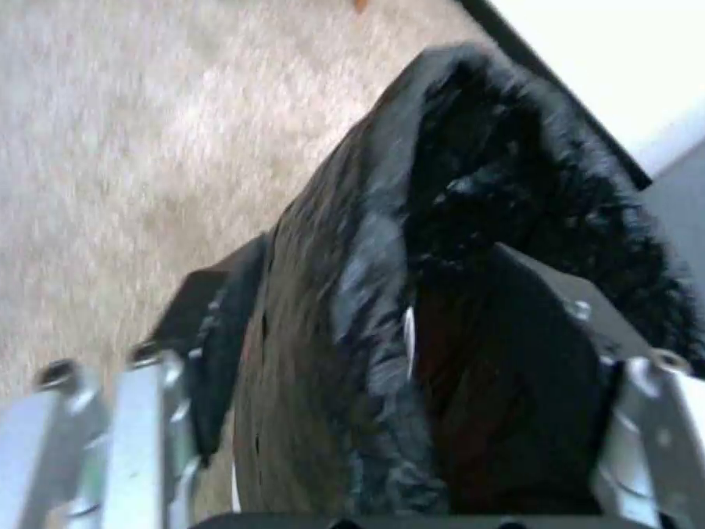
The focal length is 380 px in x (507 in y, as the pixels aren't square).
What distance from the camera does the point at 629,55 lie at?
88.9 cm

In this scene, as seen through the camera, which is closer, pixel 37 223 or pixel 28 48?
pixel 37 223

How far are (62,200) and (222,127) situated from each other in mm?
169

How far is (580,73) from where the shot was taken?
3.088 feet

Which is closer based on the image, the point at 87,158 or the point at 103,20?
the point at 87,158

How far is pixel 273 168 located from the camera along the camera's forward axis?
45.4 centimetres

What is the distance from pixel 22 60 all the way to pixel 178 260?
0.20 meters

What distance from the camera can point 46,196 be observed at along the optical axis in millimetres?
320

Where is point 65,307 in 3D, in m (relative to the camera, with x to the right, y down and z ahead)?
(-0.226, 0.025, 0.299)

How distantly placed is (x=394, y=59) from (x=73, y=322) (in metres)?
0.58

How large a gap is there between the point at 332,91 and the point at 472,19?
21.59 inches

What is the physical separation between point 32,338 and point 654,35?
1.15 metres

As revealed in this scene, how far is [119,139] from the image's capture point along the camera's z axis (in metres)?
0.37

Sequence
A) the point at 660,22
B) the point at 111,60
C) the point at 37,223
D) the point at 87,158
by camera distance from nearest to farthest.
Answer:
the point at 37,223 < the point at 87,158 < the point at 111,60 < the point at 660,22

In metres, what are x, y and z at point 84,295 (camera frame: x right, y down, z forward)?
(-0.217, 0.019, 0.308)

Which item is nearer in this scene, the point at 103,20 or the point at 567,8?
the point at 103,20

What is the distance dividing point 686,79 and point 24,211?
121.6 cm

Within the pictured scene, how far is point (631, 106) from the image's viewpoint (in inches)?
37.37

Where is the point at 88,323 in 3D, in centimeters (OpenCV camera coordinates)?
(-21.0, 3.5, 30.2)

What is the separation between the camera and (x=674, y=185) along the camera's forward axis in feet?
3.13

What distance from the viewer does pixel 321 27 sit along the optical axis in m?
0.61

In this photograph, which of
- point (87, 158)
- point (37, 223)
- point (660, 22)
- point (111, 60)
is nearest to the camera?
point (37, 223)

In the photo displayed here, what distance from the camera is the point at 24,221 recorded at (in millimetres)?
306
